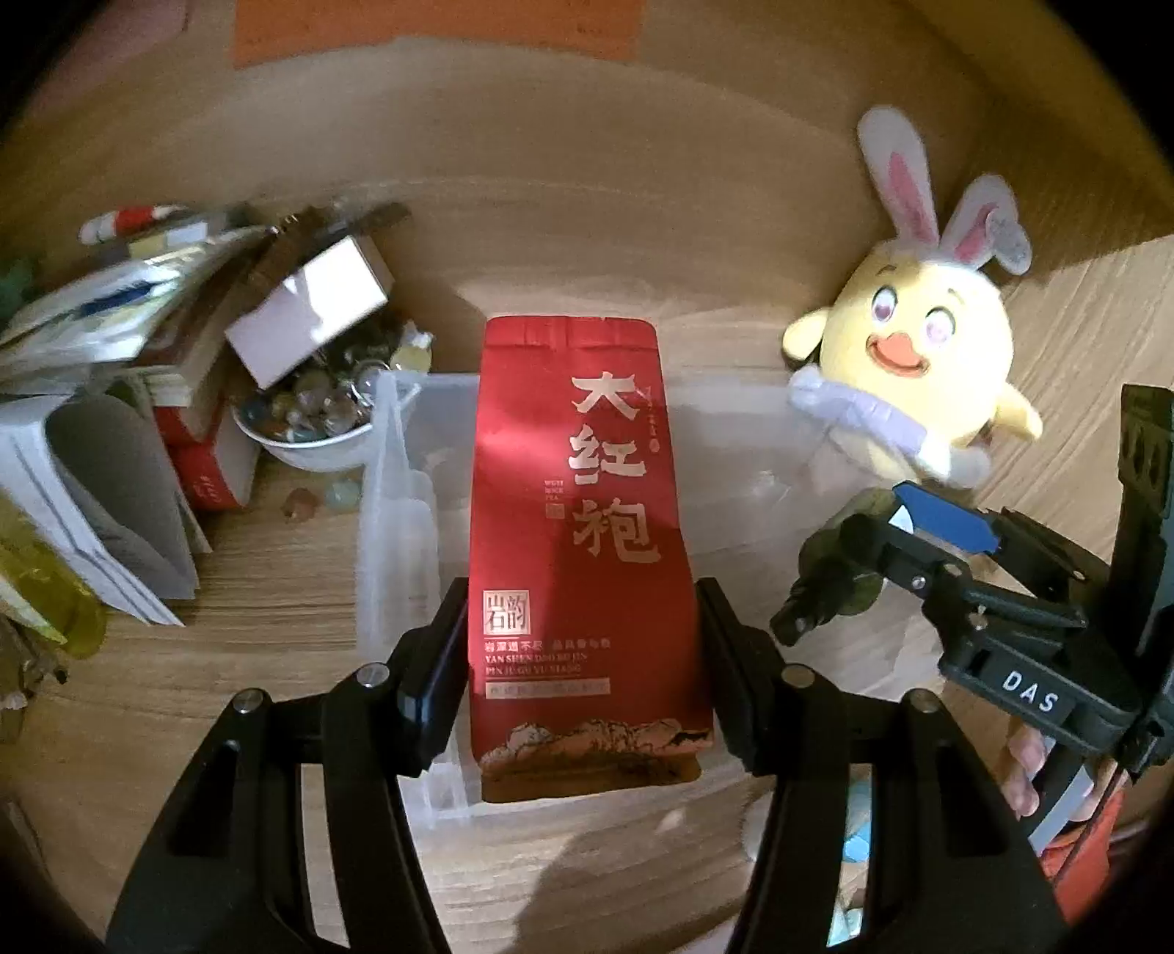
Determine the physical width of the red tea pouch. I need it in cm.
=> 5.0 cm
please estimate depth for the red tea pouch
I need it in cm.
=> 9.1 cm
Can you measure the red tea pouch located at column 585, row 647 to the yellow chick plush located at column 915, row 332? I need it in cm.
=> 28.4 cm
